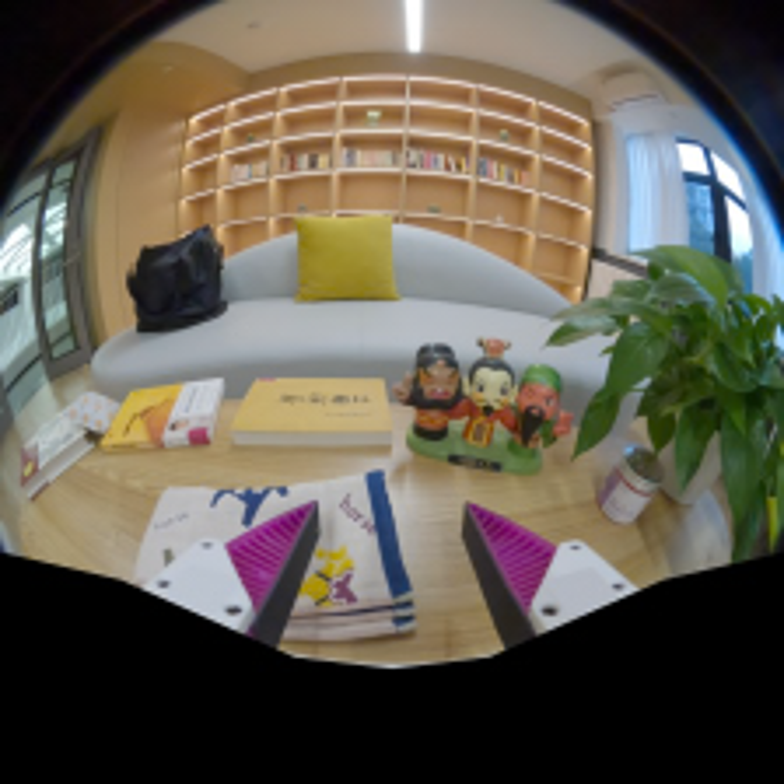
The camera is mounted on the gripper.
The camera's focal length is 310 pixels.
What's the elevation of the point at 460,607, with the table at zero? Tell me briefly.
Its height is 0.0 centimeters.

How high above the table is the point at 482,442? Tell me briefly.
Its height is 1.8 centimeters.

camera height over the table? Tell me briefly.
It's 25.0 centimeters up.

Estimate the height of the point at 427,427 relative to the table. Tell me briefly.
Its height is 2.9 centimeters.

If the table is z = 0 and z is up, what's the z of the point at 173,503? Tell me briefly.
It's 2.2 centimeters up.

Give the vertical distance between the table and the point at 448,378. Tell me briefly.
It's 9.6 centimeters up.

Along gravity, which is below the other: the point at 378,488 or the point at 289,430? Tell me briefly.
It's the point at 289,430.

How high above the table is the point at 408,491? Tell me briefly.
It's 0.0 centimeters up.

